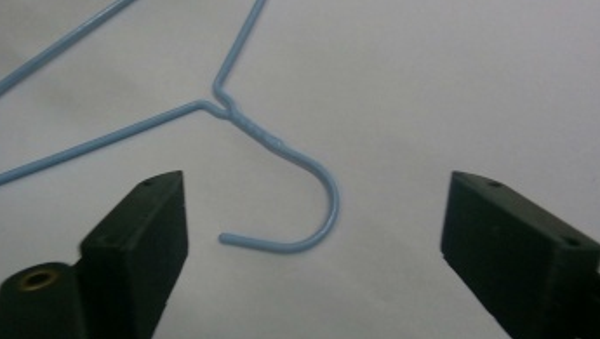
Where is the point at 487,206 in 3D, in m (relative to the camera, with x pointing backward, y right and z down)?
(-0.083, 0.040, 0.008)

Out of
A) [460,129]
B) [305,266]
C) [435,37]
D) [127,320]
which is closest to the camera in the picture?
[127,320]

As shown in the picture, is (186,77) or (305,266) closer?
(305,266)

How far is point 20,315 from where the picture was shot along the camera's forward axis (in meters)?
0.054

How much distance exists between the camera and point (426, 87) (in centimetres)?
21.5

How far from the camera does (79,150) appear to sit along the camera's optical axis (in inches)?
7.68

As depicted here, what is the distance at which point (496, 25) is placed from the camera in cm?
23.6

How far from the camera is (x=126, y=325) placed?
0.066m

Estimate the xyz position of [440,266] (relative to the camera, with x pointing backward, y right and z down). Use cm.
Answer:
(-17.2, 6.3, 4.4)

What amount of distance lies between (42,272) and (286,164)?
0.449ft

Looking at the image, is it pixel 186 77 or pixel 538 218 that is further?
pixel 186 77

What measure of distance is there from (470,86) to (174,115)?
0.165 m

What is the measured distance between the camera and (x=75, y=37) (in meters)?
0.231

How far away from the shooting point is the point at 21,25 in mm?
237

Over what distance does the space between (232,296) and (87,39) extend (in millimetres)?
185

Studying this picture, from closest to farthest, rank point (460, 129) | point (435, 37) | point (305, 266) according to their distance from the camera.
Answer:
point (305, 266)
point (460, 129)
point (435, 37)

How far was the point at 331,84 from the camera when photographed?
0.216 meters

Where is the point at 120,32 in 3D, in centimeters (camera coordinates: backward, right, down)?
(-23.4, -11.3, -8.7)

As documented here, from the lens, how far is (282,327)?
160mm

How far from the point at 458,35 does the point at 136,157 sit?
0.651 feet

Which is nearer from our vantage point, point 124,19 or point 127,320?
point 127,320

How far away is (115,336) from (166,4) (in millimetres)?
232

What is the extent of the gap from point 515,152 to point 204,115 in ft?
0.538
